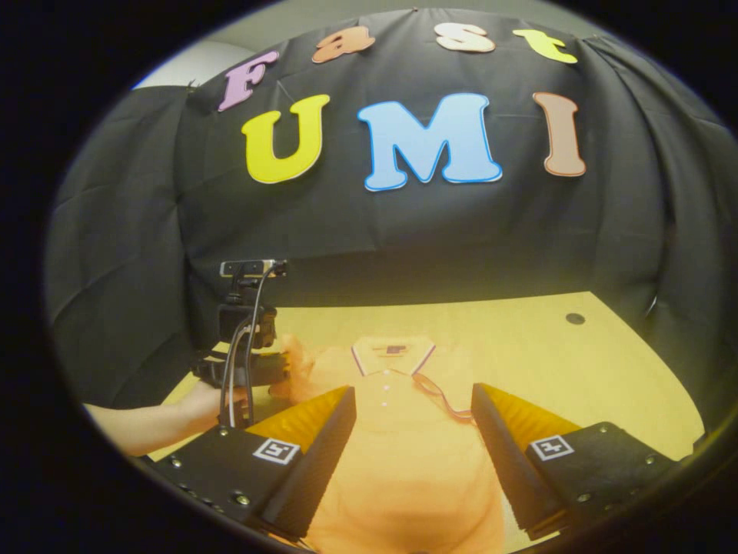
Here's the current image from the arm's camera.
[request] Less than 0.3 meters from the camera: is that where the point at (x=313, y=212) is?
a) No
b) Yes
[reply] a)
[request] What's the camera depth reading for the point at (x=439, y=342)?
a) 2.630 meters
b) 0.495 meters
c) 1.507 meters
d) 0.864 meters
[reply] b)
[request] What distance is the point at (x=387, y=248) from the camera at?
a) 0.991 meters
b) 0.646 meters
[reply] b)
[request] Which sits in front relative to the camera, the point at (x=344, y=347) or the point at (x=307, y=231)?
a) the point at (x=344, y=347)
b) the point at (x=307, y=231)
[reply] a)
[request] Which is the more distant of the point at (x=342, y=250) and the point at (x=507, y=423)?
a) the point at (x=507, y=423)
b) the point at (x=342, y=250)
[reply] b)
